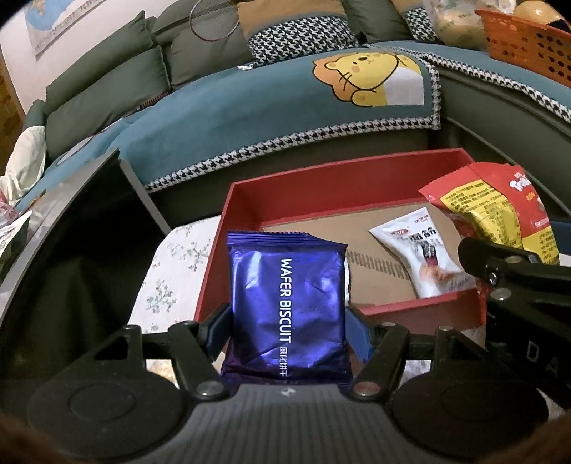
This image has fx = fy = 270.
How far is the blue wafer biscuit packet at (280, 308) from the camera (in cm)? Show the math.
Actual size ≈ 6.2 cm
Opposite edges: (232, 308), (344, 308)
Size in the image = 344 − 232 = 112 px
Depth = focal length × actual size ÷ size in the image = 270 × 6.2 ÷ 112 = 14.9 cm
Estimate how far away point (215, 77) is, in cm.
66.2
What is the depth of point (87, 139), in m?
0.833
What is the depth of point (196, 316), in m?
0.186
